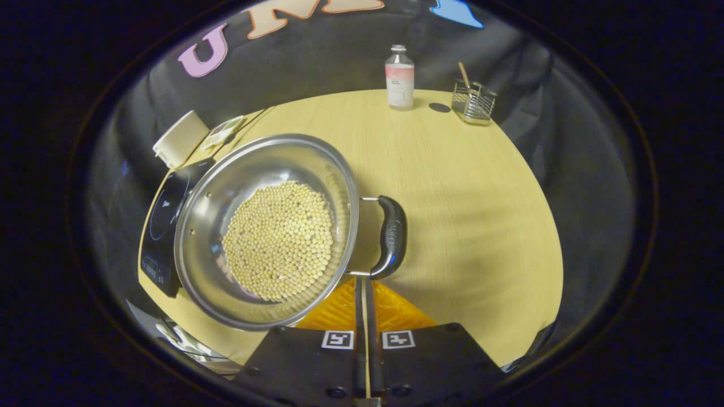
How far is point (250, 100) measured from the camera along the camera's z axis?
42.5 cm

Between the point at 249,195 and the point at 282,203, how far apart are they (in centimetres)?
7.5

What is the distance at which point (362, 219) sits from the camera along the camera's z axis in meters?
0.23

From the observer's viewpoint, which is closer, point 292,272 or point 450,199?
point 292,272

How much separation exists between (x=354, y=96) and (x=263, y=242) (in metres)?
0.47

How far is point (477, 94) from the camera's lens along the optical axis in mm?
233

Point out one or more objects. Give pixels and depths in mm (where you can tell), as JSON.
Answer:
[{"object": "wire holder", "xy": [474, 102]}, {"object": "wooden table", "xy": [469, 226], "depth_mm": 201}, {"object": "steel pot", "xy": [198, 226]}, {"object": "black induction cooktop", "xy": [161, 226]}, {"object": "small bottle", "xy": [399, 79], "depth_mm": 270}]

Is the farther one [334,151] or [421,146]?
[421,146]

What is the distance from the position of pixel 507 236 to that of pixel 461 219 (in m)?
0.07

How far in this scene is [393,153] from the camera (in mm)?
280

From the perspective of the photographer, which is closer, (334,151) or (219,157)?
(334,151)

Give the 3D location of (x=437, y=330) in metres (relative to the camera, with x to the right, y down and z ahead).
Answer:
(0.035, 0.065, 0.061)

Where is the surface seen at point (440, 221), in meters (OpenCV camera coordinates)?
(0.097, 0.018, 0.211)

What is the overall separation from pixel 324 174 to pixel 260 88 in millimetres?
504

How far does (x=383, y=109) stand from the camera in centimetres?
36.1

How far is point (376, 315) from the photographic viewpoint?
89 millimetres

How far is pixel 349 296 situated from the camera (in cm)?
10.9

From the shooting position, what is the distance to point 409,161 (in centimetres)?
26.7
